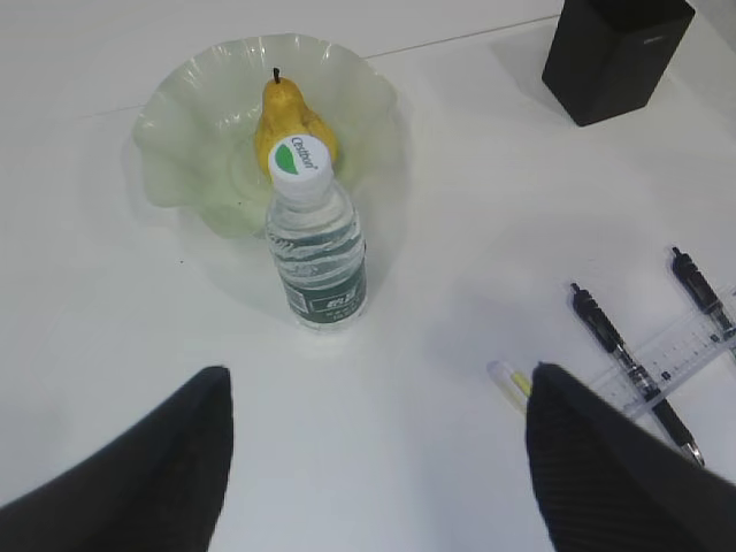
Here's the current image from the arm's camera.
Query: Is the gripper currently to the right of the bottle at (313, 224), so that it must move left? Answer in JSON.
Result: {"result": true}
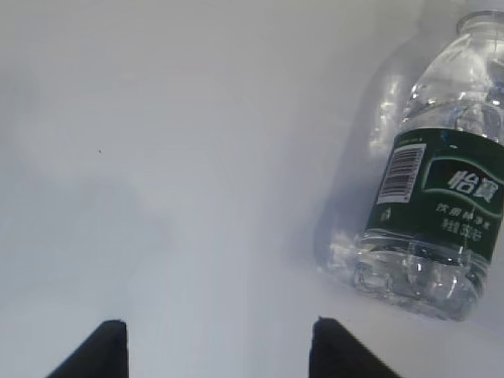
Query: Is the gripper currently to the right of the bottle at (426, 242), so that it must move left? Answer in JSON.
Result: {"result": false}
